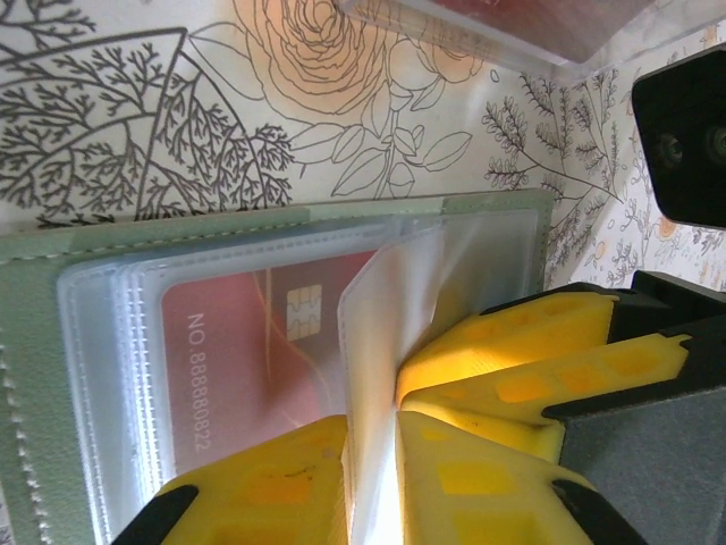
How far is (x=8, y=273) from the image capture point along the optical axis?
0.216 ft

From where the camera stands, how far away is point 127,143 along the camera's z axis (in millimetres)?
72

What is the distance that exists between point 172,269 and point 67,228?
0.68 inches

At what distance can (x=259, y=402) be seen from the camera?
9.7cm

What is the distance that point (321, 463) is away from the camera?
70 mm

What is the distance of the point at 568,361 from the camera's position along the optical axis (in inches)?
3.92

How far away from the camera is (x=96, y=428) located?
0.079 metres

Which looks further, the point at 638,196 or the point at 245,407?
the point at 638,196

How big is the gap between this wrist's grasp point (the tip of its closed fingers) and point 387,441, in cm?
3.5

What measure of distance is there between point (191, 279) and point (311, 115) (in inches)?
1.63

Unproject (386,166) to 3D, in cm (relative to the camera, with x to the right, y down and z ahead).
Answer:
(0.5, -2.6, 10.9)

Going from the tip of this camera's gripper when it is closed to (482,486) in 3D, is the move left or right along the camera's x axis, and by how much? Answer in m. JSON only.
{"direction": "right", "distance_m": 0.017}

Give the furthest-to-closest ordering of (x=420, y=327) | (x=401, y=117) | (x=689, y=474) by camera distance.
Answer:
(x=420, y=327) > (x=401, y=117) > (x=689, y=474)

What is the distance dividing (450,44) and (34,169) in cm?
9.4

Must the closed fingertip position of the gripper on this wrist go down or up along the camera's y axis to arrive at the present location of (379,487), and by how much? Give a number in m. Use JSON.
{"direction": "down", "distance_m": 0.028}

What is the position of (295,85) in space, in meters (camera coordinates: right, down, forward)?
(-0.014, -0.037, 0.088)

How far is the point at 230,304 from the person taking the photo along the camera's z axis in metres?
0.088

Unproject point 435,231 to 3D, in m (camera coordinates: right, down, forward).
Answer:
(0.019, -0.012, 0.123)

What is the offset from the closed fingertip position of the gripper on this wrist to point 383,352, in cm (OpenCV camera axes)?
(0.3, -1.4, 2.2)

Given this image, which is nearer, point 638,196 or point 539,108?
point 539,108

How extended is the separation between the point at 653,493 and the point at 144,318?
9.9 cm

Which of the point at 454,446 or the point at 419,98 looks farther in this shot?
the point at 419,98

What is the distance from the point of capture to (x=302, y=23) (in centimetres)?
8.5

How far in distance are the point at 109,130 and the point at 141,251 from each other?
20 mm

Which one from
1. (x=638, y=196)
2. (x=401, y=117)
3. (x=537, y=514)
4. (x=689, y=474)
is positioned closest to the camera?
(x=537, y=514)

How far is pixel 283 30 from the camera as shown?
0.083 m
